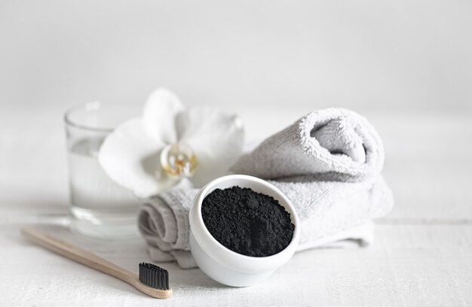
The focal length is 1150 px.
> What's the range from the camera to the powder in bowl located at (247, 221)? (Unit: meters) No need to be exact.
0.68 meters
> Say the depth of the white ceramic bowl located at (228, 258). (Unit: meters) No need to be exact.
0.66 meters
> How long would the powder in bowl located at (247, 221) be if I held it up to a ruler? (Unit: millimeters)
57 millimeters
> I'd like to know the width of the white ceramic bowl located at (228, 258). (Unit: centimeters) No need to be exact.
7 centimeters
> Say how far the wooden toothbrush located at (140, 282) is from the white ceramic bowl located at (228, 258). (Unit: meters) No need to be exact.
0.06 meters
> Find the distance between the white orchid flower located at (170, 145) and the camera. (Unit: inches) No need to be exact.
31 inches
